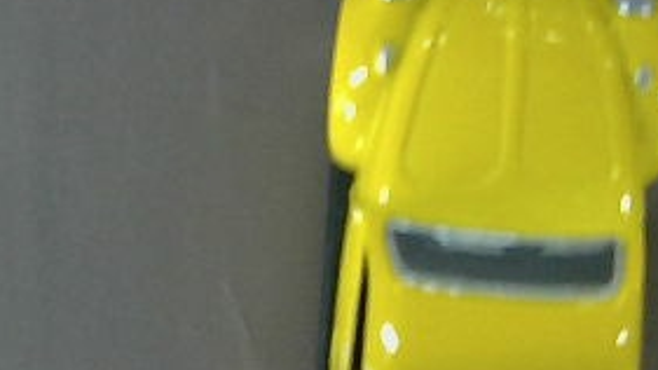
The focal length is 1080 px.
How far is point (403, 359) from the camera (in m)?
0.140
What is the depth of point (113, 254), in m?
0.167
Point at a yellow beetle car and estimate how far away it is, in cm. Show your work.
Pixel: (509, 57)
Opposite edges: (331, 280), (639, 308)
Size in the image = √((639 - 331)² + (308 - 280)²) = 309 px
Real size ≈ 4.2 cm
Distance = focal length × real size / size in the image = 1080 × 4.2 / 309 = 14.7 cm
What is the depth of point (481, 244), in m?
0.139
